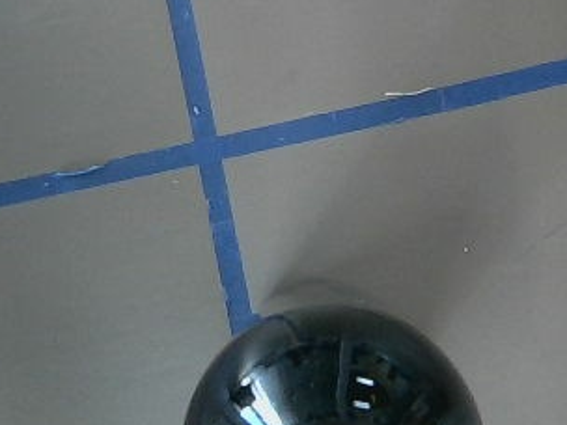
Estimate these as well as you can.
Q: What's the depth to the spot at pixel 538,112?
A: Approximately 34.9 cm.
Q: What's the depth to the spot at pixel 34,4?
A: Approximately 36.6 cm.
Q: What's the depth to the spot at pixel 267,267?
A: Approximately 35.8 cm.
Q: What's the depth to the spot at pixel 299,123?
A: Approximately 35.7 cm.
